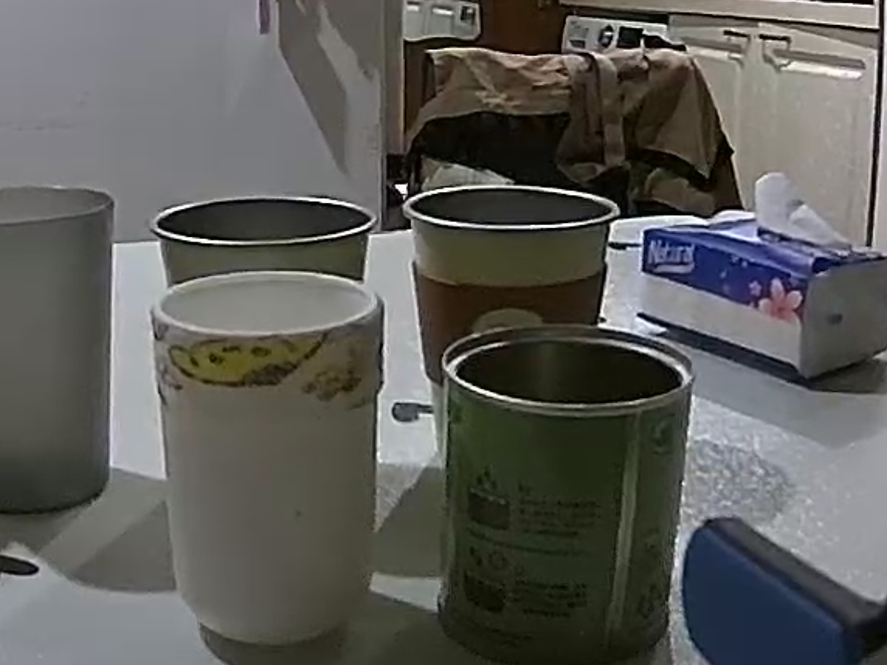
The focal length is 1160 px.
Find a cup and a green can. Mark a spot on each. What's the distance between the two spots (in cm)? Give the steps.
Cup: at (264, 358), depth ≈ 29.3 cm
Green can: at (566, 428), depth ≈ 29.5 cm
Gap in the image plane ≈ 8.1 cm
Depth gap = 29.5 − 29.3 = 0.2 cm
Distance = √(gap in the image plane² + depth gap²) = √(8.1² + 0.2²) = 8.1 cm
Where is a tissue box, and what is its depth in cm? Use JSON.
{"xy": [738, 289], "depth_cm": 54.8}
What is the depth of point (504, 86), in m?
1.433
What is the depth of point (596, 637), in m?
0.307
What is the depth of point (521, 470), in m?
0.301
